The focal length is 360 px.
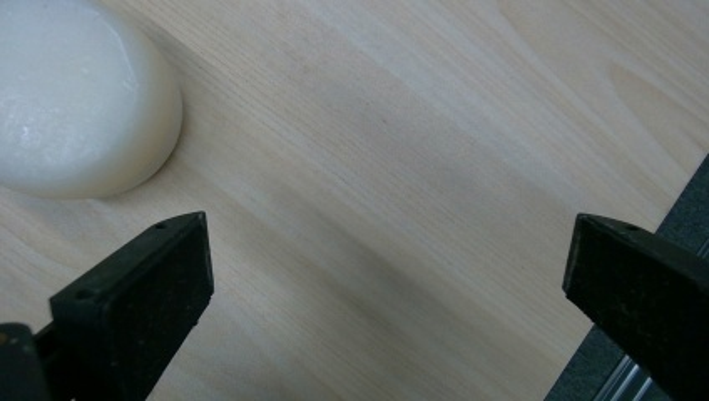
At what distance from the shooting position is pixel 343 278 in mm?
146

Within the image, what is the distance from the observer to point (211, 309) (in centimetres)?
14.3

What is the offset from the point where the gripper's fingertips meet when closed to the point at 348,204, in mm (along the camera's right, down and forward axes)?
(-11, -7, 35)

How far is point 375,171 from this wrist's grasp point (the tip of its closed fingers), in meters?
0.042

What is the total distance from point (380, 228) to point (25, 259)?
0.455ft

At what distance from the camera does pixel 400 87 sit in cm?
15.1

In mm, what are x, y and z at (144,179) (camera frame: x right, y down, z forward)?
(-75, -8, 130)

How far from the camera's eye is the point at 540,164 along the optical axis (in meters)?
0.154

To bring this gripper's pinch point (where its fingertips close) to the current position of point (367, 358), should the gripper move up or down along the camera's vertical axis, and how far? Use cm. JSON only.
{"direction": "down", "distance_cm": 5.5}

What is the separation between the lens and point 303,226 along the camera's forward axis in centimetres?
14.6

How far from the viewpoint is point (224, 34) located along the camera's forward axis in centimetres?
14.8

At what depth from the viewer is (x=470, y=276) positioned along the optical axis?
150 mm

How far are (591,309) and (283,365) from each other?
111 mm

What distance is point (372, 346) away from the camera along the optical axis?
146 mm

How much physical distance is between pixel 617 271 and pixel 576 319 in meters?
0.096

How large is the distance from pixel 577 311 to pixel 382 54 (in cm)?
13.6

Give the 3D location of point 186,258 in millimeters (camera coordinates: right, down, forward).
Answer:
(-36, 12, 78)

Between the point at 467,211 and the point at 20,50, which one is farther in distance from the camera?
the point at 467,211

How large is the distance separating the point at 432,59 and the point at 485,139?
0.041 meters

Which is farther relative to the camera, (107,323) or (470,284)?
(470,284)

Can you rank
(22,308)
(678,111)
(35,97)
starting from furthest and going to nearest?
(678,111), (22,308), (35,97)

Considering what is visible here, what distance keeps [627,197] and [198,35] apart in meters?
0.194

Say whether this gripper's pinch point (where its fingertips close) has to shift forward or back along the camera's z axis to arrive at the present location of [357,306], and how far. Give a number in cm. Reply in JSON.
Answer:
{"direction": "forward", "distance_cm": 3.4}

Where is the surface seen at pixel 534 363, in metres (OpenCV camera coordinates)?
(0.075, 0.067, 0.150)

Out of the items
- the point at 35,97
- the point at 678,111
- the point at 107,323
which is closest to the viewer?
the point at 107,323

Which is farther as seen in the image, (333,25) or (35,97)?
(333,25)

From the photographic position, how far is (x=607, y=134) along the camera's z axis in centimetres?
15.7
